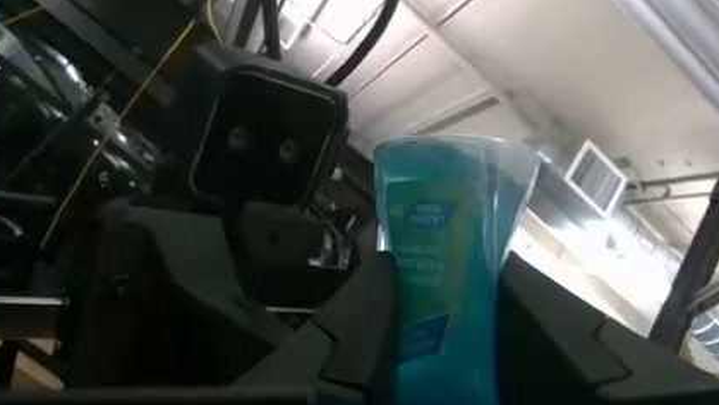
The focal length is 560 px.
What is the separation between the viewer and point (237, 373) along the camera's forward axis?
0.11m

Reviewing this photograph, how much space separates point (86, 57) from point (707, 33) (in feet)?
14.11

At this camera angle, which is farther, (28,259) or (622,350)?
(28,259)

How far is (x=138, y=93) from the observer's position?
4.51 m

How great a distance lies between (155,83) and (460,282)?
4855 millimetres

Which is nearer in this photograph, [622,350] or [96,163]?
[622,350]

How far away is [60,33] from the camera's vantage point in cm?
436.1

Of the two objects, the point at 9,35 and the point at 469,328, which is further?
the point at 9,35

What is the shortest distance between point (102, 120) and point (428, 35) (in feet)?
8.79

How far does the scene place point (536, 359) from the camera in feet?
0.26

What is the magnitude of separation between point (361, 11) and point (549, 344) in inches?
138.67

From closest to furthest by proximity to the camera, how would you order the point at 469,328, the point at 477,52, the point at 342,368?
the point at 342,368
the point at 469,328
the point at 477,52

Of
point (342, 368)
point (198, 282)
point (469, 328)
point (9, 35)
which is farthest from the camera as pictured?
point (9, 35)

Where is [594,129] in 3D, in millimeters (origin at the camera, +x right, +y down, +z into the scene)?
(1354, -420, 3105)

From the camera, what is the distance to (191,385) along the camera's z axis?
11.9 cm

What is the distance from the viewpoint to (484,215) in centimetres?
9.0

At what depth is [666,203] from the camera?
3201 millimetres

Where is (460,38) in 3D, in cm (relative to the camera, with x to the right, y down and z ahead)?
(58.7, -95.0, 315.1)

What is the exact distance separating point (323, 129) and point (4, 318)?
0.10 metres

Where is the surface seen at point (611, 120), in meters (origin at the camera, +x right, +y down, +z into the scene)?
(1.387, -0.448, 2.955)

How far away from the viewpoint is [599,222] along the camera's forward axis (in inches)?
123.48

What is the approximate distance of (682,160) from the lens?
9.446 feet
